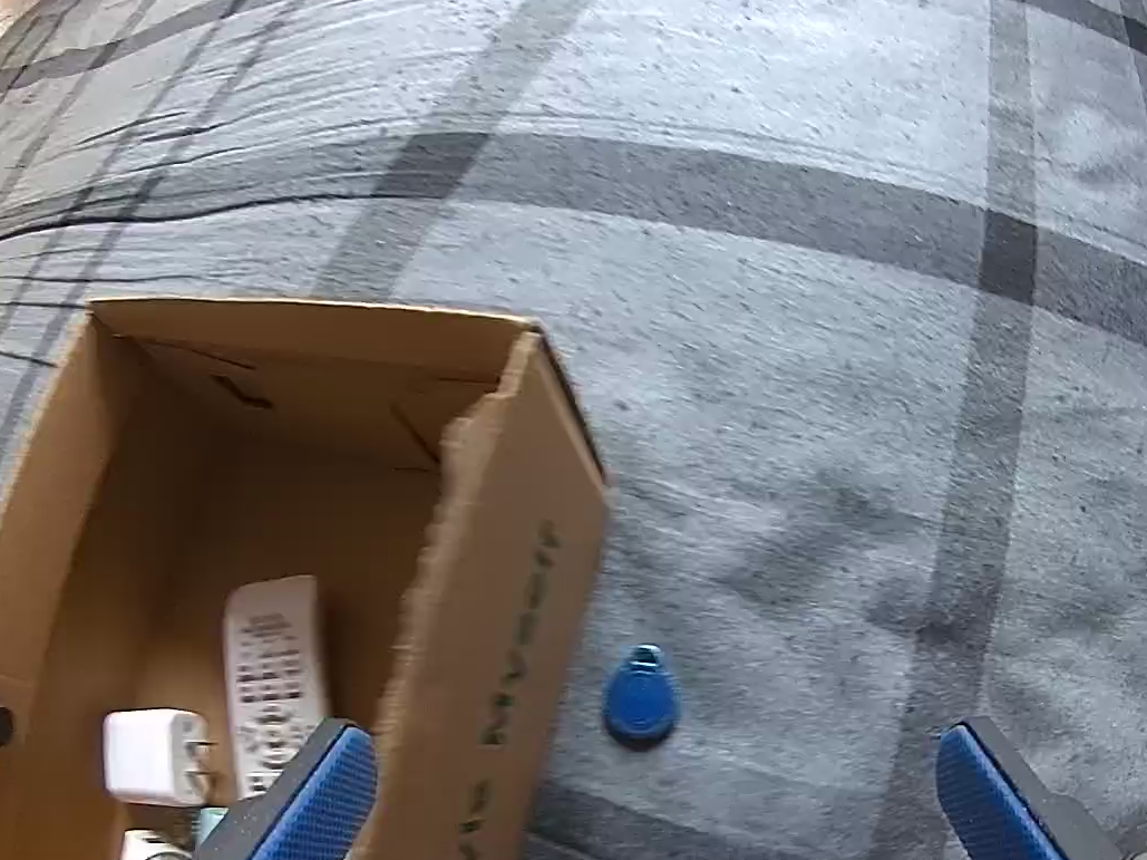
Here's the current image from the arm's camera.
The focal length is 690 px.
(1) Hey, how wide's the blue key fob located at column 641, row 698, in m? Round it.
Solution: Looks like 0.03 meters.
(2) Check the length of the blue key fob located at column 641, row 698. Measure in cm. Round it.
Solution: Probably 4 centimeters.
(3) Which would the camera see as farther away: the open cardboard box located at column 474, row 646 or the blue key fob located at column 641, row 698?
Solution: I'd go with the blue key fob.
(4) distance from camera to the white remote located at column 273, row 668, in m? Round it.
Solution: 0.23 meters from the camera.
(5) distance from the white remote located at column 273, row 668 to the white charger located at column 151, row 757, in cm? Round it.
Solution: 8 centimeters
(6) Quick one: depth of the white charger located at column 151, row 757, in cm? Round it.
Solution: Looks like 22 centimeters.
